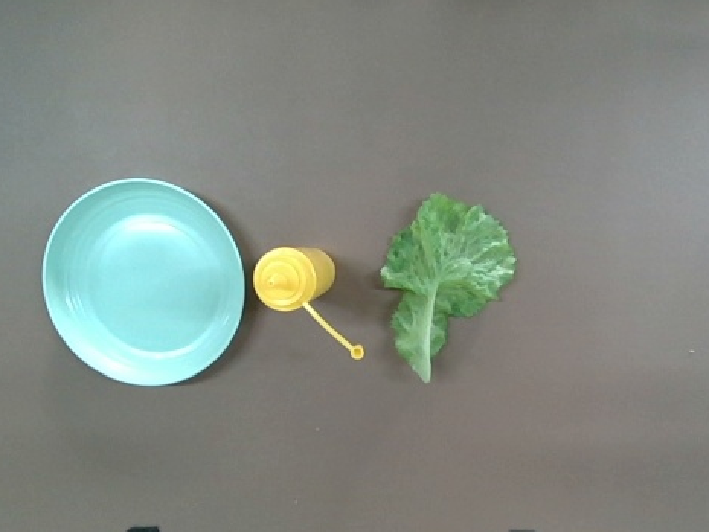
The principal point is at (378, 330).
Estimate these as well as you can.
Can you work out the 3D position of the yellow squeeze bottle relative to the camera? Please use x right, y down, z forward and give the numbers in m.
(-0.063, -0.040, 0.432)
Estimate where the green lettuce leaf is relative to the camera in 3D, returning x, y, z in m with axes x right, y down, z forward.
(0.069, -0.066, 0.554)
